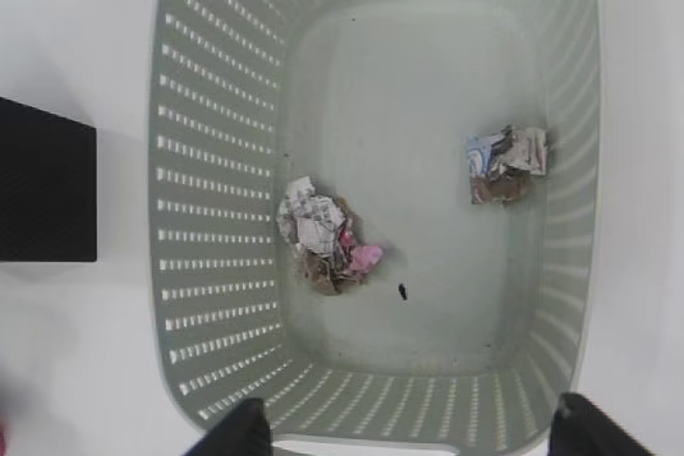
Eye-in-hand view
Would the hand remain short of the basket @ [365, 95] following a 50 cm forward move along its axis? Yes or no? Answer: no
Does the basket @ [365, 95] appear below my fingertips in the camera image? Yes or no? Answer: no
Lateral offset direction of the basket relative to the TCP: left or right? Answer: left
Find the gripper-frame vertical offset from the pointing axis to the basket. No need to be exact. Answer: 3 cm up
